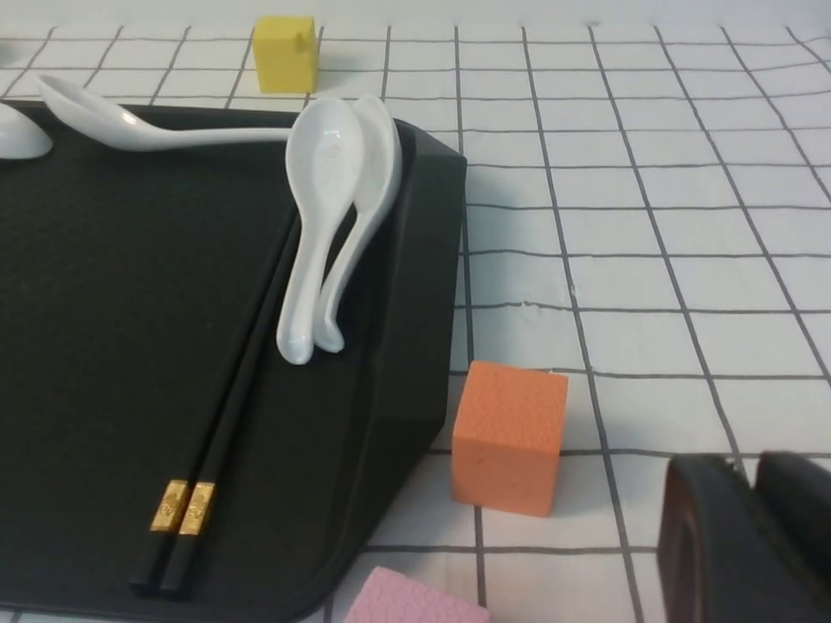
Prompt: Give me the range from the camera to the black tray @ (58, 273). Answer in cm. Number only.
Response: 35.0

Prompt: Roughly how long would you say the orange cube @ (508, 427) is? Answer in cm. Number only.
Response: 4.6

Prompt: gripper aperture needed for the orange cube @ (508, 427)? Answer in cm. Number only.
Response: 3.2

Prompt: Find the depth of the orange cube @ (508, 427). Answer in cm. Number only.
Response: 24.3

Prompt: The black tray @ (58, 273) to the orange cube @ (508, 427), how far? Answer in cm. Number only.
Response: 22.1

